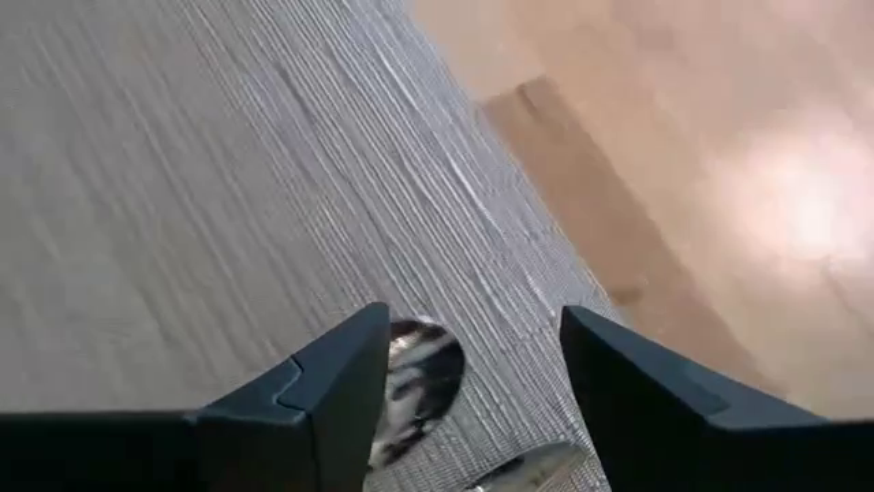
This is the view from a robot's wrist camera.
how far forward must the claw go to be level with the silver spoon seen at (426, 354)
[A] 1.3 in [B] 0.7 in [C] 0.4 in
A
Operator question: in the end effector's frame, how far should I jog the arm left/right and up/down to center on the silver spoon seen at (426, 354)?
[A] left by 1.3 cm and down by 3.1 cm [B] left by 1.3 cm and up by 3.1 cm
A
